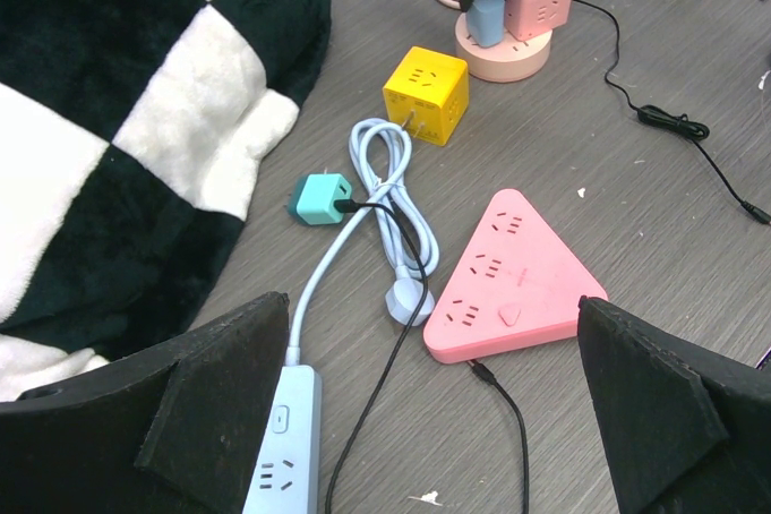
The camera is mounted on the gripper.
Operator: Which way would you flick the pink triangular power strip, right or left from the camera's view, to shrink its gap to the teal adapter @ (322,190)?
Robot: left
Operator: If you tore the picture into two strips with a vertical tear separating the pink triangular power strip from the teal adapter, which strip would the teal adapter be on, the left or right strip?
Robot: left
